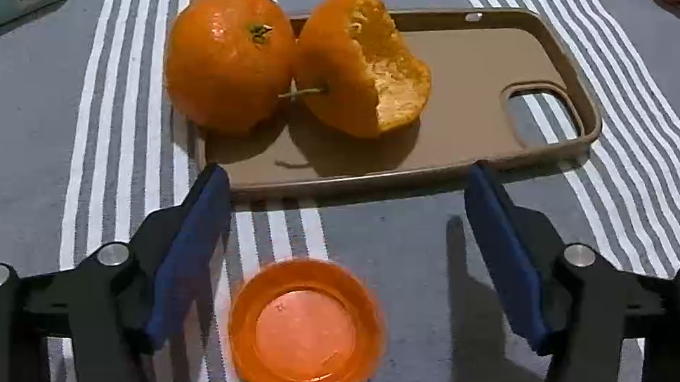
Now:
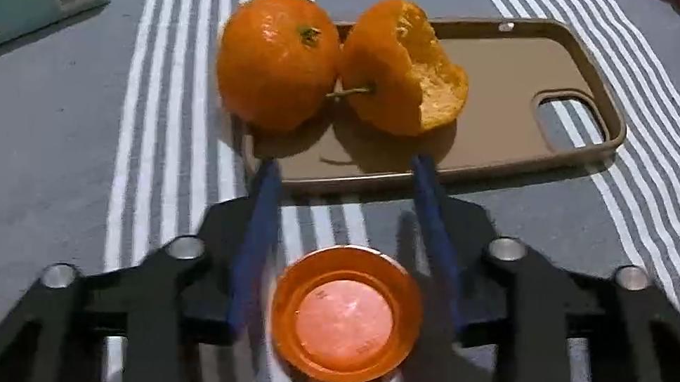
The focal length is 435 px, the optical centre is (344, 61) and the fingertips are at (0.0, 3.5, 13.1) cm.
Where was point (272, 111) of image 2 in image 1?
[223, 113]
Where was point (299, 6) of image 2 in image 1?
[251, 1]
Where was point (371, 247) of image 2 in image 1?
[329, 255]
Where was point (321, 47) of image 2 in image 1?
[272, 44]
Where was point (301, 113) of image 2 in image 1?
[253, 115]
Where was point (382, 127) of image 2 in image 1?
[339, 127]
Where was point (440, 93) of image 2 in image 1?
[402, 89]
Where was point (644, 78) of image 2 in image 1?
[622, 71]
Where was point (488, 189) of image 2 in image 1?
[455, 190]
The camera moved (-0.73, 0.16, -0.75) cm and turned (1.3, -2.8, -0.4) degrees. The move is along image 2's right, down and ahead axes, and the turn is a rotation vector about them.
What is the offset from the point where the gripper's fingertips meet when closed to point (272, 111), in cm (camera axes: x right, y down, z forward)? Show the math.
Same point in image 1: (223, 113)
Lens distortion: too large to triangulate
Depth ≈ 13.8 cm
Right of the camera = (x - centre x) × depth / focal length = (272 - 344) × 13.8 / 435 = -2.3 cm
Down from the camera = (y - centre y) × depth / focal length = (111 - 61) × 13.8 / 435 = 1.6 cm
Offset = (right, down, depth) - fingertips = (-2.3, 1.6, 13.8) - (0.0, 3.5, 13.1) = (-2.3, -1.9, 0.7) cm
Would the fingertips close on that exact spot? maybe
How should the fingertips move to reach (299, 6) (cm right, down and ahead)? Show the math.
Same point in image 1: (251, 1)
Lens distortion: too large to triangulate
Depth ≈ 14.6 cm
Right of the camera = (x - centre x) × depth / focal length = (299 - 344) × 14.6 / 435 = -1.5 cm
Down from the camera = (y - centre y) × depth / focal length = (6 - 61) × 14.6 / 435 = -1.8 cm
Offset = (right, down, depth) - fingertips = (-1.5, -1.8, 14.6) - (0.0, 3.5, 13.1) = (-1.5, -5.3, 1.5) cm
Would the fingertips close on that exact spot? no
